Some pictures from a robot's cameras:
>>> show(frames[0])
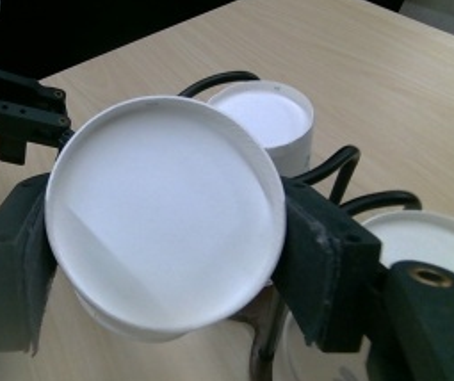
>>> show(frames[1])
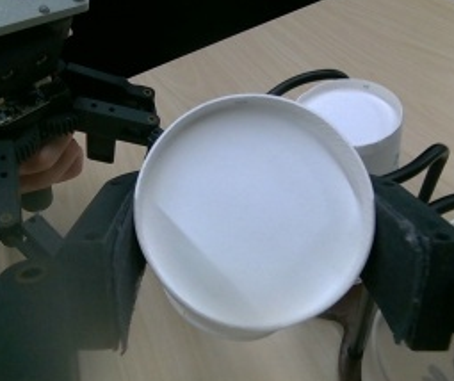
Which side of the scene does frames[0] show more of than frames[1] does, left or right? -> right
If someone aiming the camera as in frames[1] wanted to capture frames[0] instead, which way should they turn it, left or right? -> right
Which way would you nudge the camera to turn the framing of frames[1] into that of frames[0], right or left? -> right
